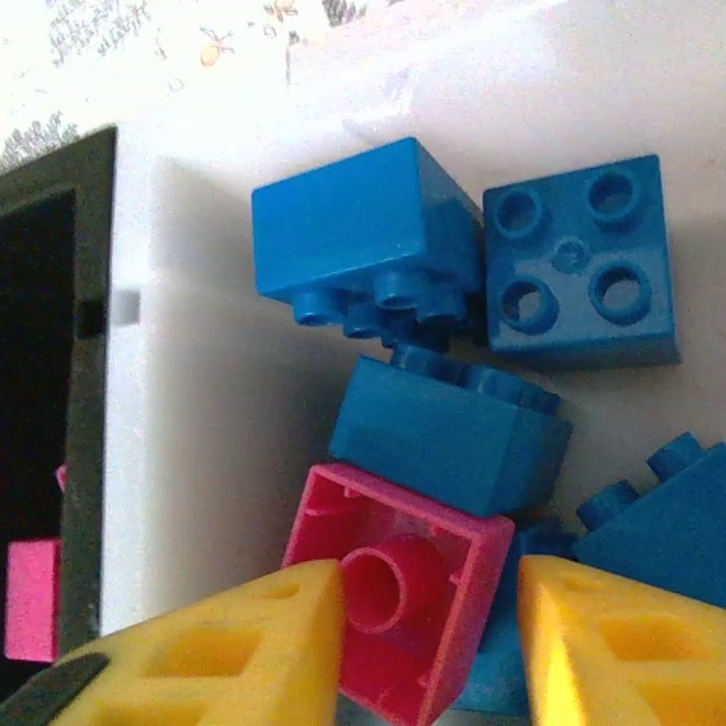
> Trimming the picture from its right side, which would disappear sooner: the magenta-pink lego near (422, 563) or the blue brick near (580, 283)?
The blue brick.
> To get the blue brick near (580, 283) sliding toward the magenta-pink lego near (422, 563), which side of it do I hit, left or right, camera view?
Right.
